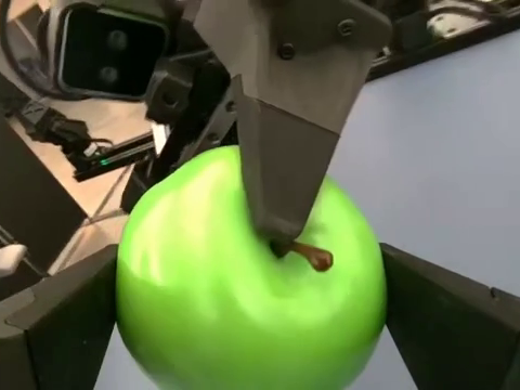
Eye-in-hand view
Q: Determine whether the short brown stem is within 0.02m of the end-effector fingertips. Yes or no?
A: no
